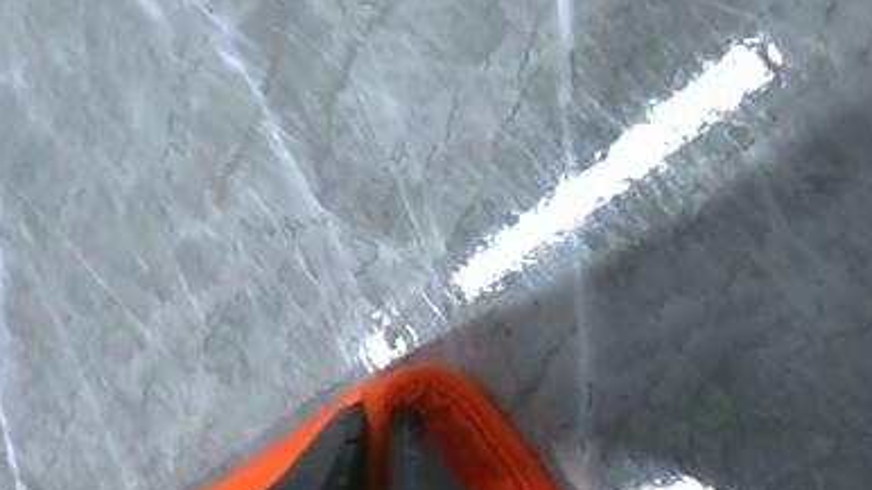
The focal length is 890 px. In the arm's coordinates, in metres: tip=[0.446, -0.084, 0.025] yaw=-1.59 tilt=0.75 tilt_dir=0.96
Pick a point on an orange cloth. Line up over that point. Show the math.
Orange cloth: pixel (455, 403)
Spot straight below the gripper: (379, 428)
Error right in the picture ≈ 0.009 m
Error up in the picture ≈ 0.004 m
Picture right, in the arm's axes = (cos(yaw), sin(yaw)) = (cos(-1.59), sin(-1.59)) = (-0.019, -1.000)
Picture up, in the arm's axes = (-sin(yaw), cos(yaw)) = (1.000, -0.019)
Move = error right × picture right + error up × picture up = 0.009 × (-0.019, -1.000) + 0.004 × (1.000, -0.019) = (0.004, -0.009) m
New position = tip + move = (0.446, -0.084) + (0.004, -0.009) = (0.450, -0.093) m
Distance to move = √(0.004² + (-0.009)²) = 0.010 m
Lined up already (within 0.02 m)? 0.010 < 0.02, so yes
